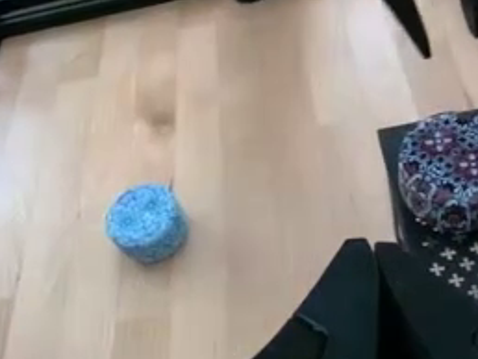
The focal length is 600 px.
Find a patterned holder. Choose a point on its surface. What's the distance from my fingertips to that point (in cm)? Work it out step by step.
Where the fingertips would meet: at (378, 269), depth ~ 10.9 cm
Patterned holder: at (460, 158), depth ~ 32.6 cm
Forward = object depth - fingertip depth = 32.6 - 10.9 = 21.7 cm
Right of the fingertips ~ 6.6 cm
Down from the fingertips ~ -2.3 cm
Distance = sqrt(forward**2 + right**2 + down**2) = sqrt(21.7**2 + 6.6**2 + (-2.3)**2) = 22.8 cm
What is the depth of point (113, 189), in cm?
56.9
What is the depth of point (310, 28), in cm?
65.9
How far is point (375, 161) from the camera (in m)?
0.538
